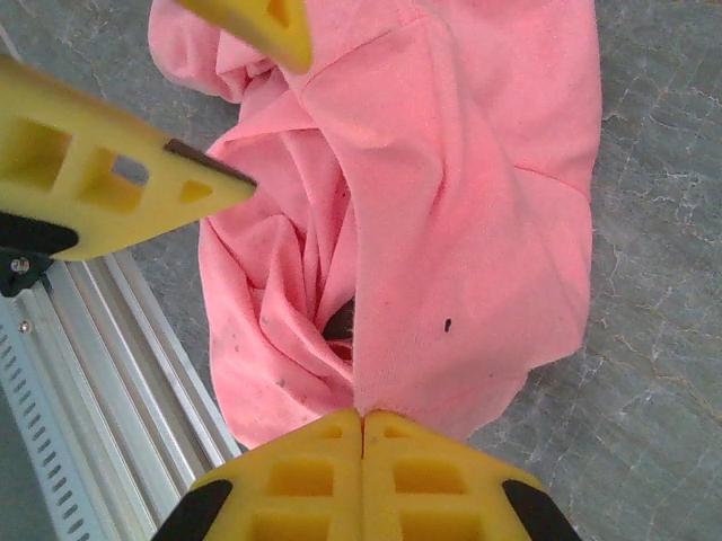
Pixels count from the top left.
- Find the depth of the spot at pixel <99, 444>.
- 0.32 m.
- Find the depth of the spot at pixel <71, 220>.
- 0.08 m.
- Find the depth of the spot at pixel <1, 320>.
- 0.37 m.
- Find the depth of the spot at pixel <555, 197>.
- 0.19 m.
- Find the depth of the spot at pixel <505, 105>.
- 0.20 m.
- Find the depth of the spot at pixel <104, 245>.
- 0.08 m.
